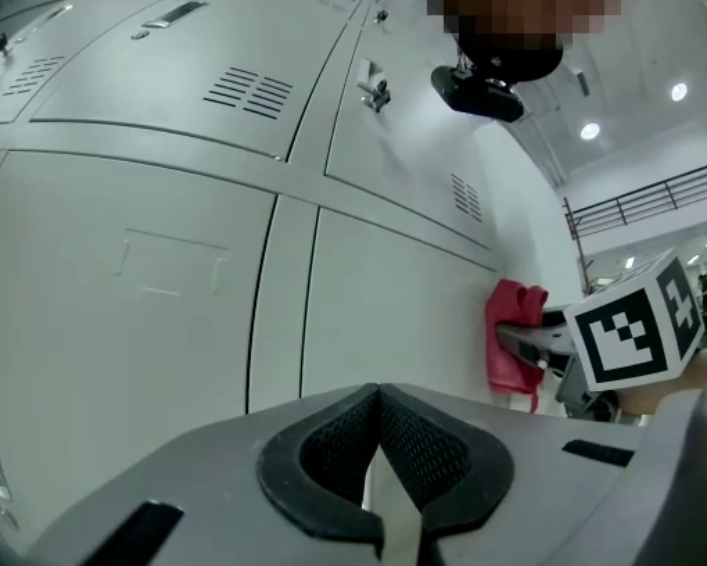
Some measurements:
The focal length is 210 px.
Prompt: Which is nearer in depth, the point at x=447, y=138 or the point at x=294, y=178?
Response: The point at x=294, y=178

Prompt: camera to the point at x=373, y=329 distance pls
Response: Approx. 155 millimetres

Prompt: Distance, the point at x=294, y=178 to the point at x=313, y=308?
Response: Approx. 98 millimetres

